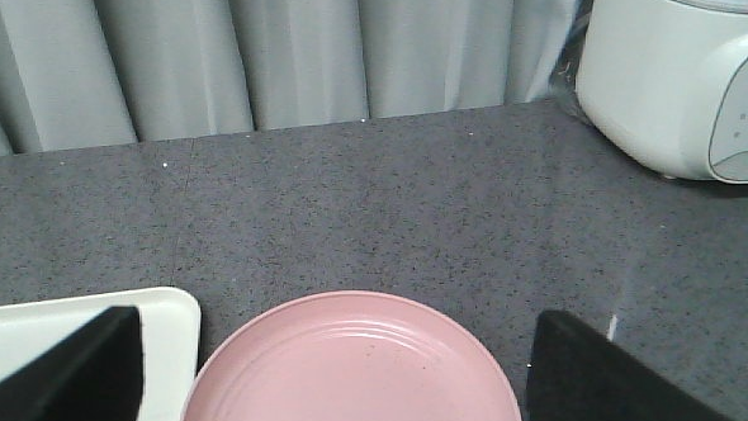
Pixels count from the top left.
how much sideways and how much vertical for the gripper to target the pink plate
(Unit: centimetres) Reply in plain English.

Shift 0.8 cm right and 19.6 cm down.

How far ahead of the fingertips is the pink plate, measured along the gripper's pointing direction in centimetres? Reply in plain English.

It's 22.4 cm.

